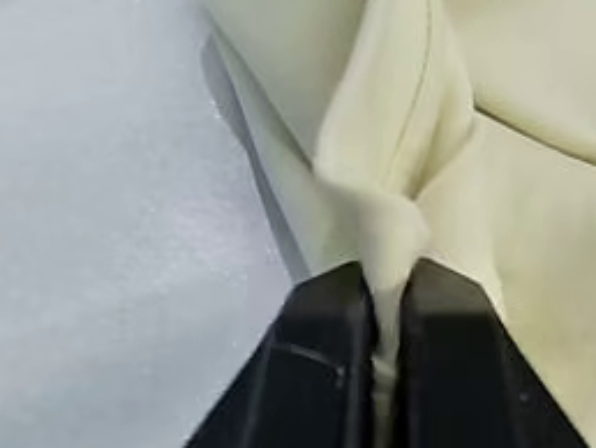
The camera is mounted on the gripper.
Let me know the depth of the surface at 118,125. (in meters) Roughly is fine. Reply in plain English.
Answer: The camera is separated from the surface at 118,125 by 0.14 meters.
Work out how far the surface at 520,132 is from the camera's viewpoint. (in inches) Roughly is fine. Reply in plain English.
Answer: The z-distance from the camera to the surface at 520,132 is 5 inches.
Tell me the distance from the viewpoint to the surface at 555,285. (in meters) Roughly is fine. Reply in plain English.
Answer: Measured from the camera, the surface at 555,285 is 0.11 meters away.
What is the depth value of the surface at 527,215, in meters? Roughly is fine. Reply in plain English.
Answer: From where the picture was taken, the surface at 527,215 is about 0.11 meters away.
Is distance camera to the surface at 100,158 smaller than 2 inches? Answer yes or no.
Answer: no
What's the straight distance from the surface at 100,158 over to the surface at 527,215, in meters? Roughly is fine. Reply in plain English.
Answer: The real-world distance between the surface at 100,158 and the surface at 527,215 is approximately 0.08 meters.
